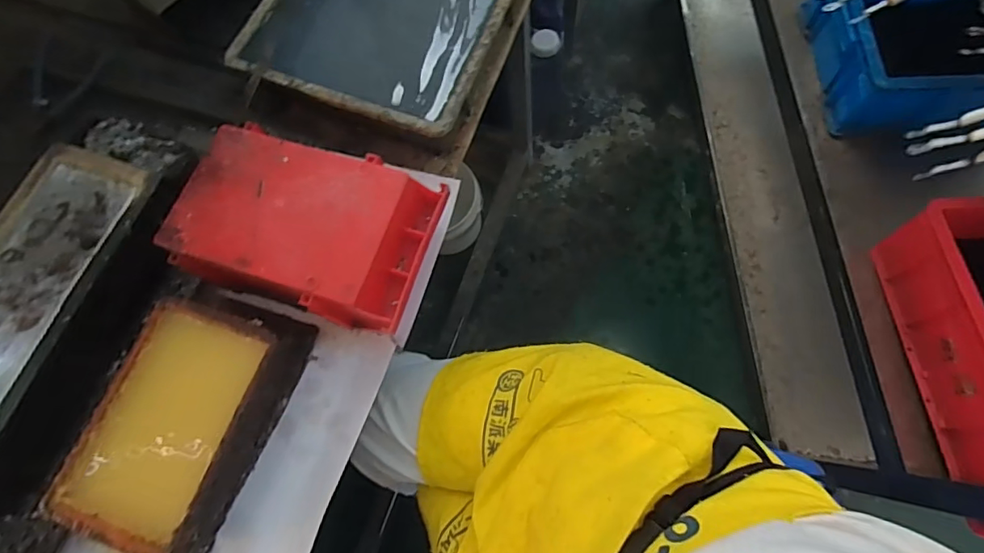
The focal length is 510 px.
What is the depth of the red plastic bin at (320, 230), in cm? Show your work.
Edge pixels: (185, 183), (422, 264)
Real span: about 25.1 cm
Apparent span = sqrt((422 - 185)^2 + (264 - 183)^2) = 250 px
Depth = focal length * real span / apparent span = 510 * 25.1 / 250 = 51.2 cm
